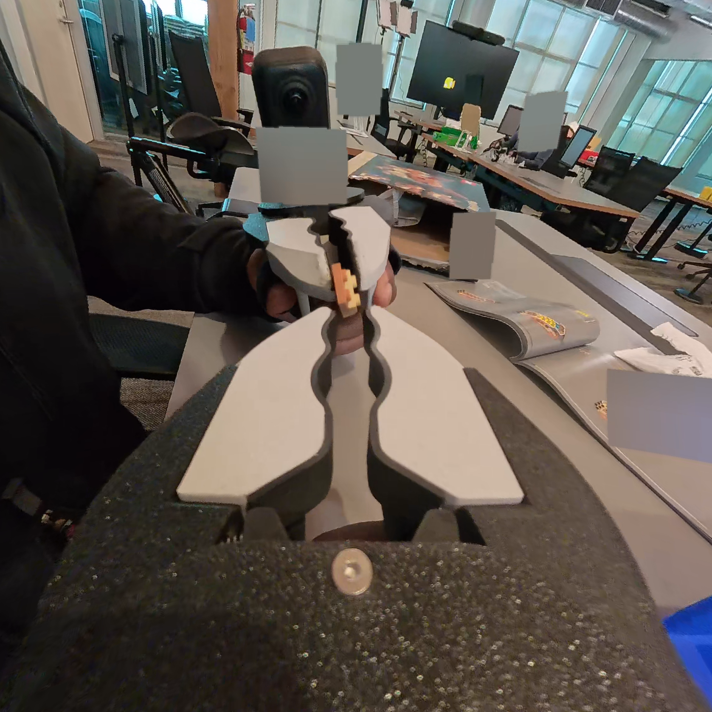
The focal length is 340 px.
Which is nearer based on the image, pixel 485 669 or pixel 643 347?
pixel 485 669

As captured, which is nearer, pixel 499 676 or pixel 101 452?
pixel 499 676

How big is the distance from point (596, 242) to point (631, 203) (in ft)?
1.345

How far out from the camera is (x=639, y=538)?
237 mm

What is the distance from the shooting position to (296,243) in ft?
0.533

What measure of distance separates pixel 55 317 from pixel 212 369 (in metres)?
0.106

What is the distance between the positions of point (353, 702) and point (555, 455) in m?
0.056

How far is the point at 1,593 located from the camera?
133 millimetres

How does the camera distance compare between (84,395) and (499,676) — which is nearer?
(499,676)

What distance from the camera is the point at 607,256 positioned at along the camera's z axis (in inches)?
151.85

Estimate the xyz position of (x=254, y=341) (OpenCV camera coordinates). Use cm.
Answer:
(-9.1, -1.6, 30.1)

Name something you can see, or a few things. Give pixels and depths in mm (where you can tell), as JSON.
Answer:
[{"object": "open instruction booklet", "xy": [530, 325], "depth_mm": 354}, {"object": "bench", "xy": [572, 459]}]

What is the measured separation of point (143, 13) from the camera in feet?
3.843

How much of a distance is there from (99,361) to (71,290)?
0.048 m

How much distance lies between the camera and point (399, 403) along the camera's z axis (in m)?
0.084

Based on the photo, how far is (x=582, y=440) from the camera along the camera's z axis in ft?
0.970

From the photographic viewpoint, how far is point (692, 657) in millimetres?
141

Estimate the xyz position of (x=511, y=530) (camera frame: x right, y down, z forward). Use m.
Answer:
(0.026, 0.029, 0.061)
